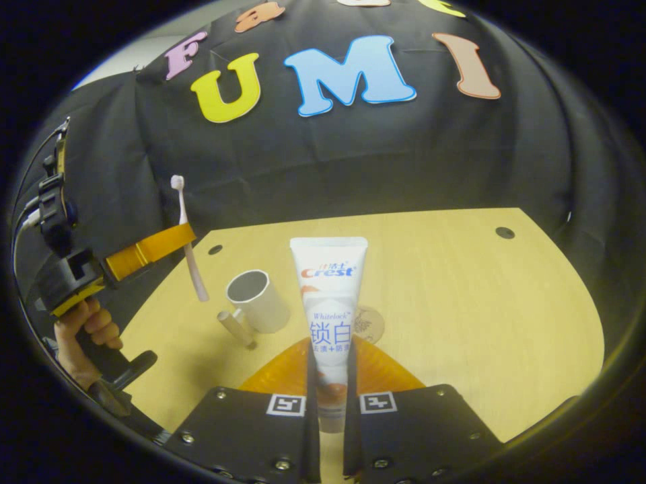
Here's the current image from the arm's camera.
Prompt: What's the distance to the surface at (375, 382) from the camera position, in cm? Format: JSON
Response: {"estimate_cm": 7.8}

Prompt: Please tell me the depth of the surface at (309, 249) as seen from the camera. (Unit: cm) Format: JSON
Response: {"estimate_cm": 10.0}

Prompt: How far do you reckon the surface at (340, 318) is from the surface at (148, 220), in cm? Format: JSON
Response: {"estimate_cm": 106.8}

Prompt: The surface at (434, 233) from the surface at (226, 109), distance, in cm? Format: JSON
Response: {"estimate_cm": 81.8}

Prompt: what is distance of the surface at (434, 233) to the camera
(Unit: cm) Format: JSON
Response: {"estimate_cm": 45.8}

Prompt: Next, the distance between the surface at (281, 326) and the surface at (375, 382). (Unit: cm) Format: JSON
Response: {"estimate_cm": 26.8}

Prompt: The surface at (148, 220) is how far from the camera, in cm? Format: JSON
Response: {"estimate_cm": 76.3}

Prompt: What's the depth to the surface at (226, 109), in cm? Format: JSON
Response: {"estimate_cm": 58.7}

